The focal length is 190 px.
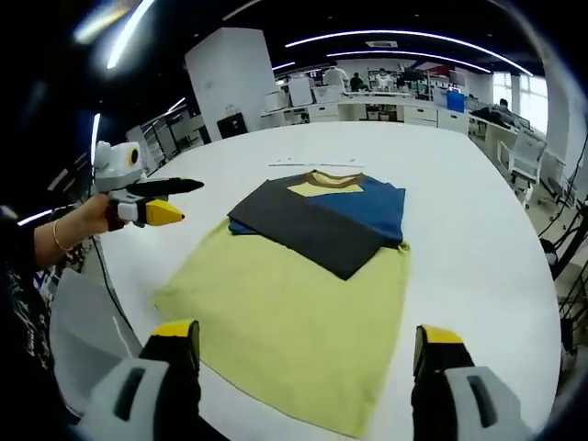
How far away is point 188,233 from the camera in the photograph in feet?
1.272

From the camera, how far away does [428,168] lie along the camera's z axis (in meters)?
0.399

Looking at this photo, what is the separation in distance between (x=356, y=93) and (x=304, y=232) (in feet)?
17.542

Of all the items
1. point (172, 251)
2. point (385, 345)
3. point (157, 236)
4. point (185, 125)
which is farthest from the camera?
point (185, 125)

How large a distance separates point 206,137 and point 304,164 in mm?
3432

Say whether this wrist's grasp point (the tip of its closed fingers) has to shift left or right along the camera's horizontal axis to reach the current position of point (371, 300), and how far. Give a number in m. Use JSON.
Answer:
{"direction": "right", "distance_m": 0.066}

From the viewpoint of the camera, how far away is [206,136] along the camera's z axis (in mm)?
2917

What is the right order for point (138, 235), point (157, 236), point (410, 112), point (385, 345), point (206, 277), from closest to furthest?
point (385, 345) < point (206, 277) < point (157, 236) < point (138, 235) < point (410, 112)

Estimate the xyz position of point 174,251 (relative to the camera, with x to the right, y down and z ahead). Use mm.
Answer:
(-282, 34, 352)

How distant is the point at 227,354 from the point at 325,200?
29.7 cm

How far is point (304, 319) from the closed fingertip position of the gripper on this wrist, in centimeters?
8.5

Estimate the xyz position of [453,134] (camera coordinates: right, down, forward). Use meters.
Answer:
(0.700, -0.474, 0.611)

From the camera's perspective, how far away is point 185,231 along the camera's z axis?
0.401m

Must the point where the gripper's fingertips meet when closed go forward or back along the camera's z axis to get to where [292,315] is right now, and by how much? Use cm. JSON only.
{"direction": "forward", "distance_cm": 8.1}

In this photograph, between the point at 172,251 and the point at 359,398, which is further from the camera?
the point at 172,251

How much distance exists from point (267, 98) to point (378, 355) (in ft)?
9.415

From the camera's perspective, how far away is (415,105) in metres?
1.516

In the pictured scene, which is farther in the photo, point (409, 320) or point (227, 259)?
point (227, 259)

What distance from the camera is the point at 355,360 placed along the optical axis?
6.21 inches

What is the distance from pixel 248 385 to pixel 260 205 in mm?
322

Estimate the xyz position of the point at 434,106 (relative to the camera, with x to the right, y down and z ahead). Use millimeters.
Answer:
(1545, -1541, 1519)

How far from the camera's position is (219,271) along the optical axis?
0.924ft

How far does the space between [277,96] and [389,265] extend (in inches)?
106.40

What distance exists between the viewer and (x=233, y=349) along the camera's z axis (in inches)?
7.32

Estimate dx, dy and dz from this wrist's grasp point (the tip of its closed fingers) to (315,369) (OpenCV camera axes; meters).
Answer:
(0.000, 0.077, 0.031)

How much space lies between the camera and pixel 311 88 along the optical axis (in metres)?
1.901

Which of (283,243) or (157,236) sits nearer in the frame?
(283,243)
